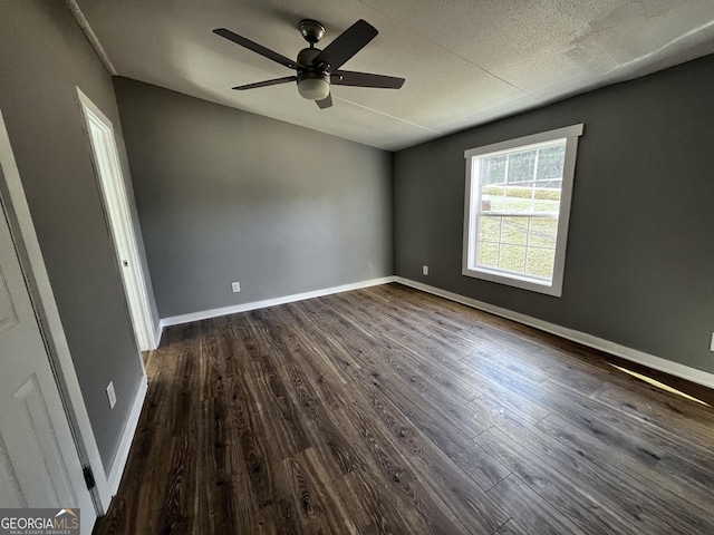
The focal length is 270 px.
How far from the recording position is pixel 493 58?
1.89 m

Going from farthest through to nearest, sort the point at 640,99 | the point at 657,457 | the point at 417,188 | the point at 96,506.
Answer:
the point at 417,188 → the point at 640,99 → the point at 657,457 → the point at 96,506

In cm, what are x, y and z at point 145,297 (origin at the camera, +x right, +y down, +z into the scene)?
(-209, 29, 267)

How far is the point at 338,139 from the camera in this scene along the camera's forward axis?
159 inches

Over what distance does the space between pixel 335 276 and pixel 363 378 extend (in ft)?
7.76

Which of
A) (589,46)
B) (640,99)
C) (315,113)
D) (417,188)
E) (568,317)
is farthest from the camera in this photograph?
(417,188)

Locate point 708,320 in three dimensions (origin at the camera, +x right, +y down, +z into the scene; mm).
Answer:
(2466, 371, 1895)

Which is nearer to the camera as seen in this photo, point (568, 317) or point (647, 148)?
point (647, 148)

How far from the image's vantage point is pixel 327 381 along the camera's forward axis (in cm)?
213

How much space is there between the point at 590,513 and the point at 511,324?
2.01m

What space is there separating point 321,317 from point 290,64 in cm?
259

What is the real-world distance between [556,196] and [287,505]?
3229 millimetres

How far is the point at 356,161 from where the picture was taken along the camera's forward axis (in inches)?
167

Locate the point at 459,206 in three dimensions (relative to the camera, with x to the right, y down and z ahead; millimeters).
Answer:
(1359, -810, 3602)

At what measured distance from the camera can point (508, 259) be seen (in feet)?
10.6

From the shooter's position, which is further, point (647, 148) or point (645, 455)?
point (647, 148)

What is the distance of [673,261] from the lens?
6.57ft

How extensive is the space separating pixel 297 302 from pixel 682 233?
3.88 m

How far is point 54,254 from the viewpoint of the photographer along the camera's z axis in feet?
3.69

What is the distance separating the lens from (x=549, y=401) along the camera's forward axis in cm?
183

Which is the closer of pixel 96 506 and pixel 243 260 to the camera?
pixel 96 506

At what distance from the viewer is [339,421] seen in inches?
67.7

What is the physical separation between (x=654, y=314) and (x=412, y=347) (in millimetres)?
1910
